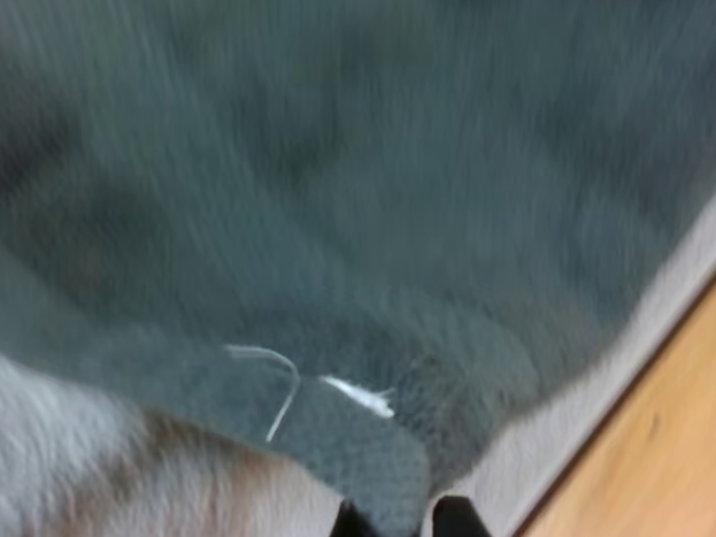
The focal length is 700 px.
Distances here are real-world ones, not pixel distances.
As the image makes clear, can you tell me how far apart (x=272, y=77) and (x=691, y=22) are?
0.105 m

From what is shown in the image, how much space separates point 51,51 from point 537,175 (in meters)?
0.097

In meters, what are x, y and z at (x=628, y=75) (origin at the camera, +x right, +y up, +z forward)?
(0.062, 0.044, 0.160)

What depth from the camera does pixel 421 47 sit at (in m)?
0.139

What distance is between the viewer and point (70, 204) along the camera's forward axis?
114 millimetres

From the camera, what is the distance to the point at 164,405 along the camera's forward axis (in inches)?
4.52

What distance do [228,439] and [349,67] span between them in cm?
7.1

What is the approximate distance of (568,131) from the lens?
156mm

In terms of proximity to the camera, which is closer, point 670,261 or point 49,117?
point 49,117

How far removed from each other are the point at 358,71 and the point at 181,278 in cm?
5.1

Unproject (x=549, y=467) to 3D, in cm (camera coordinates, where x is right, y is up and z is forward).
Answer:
(4.4, -4.6, 16.0)

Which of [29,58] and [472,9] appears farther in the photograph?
[472,9]

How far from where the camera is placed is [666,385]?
257mm

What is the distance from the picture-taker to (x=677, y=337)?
25.9 centimetres

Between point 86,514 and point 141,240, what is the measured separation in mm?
44

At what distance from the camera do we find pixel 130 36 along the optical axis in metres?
0.113

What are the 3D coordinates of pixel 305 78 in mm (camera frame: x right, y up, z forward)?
(-10, 35, 128)

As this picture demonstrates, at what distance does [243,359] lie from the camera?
0.123 m

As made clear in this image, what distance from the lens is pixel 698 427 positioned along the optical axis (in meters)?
0.264

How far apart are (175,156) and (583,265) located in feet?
0.303

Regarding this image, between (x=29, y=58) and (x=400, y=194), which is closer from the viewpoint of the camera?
(x=29, y=58)
